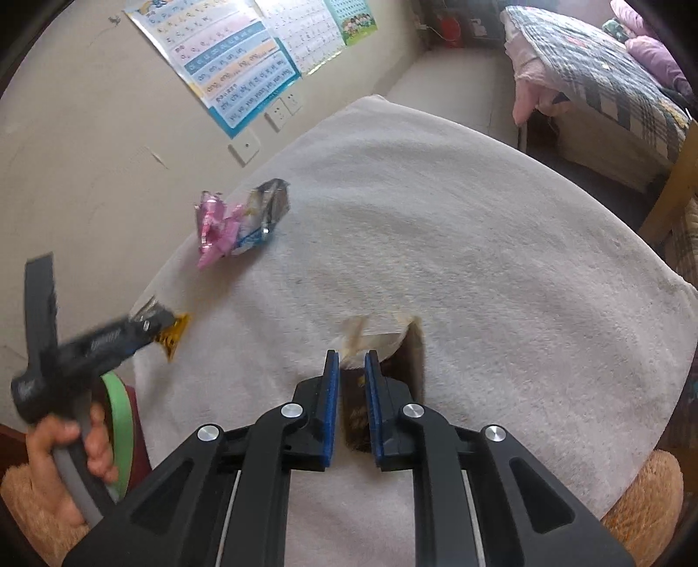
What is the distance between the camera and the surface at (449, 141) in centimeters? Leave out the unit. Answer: 24.8
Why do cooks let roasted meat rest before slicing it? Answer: Resting helps the meat keep more of its juices when it is cut.
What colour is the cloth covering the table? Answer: The cloth on the table is white or very light grey.
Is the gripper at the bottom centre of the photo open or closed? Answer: Partly open
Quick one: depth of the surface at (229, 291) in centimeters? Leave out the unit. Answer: 26.4
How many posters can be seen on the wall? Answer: Three posters
